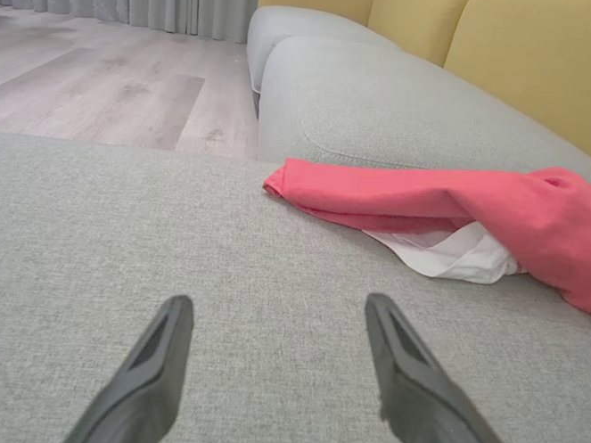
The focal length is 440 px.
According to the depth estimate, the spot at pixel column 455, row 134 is 689mm from the camera.
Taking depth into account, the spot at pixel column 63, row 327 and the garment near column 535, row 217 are 245mm apart.
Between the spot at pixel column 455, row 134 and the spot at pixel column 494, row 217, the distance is 477mm.
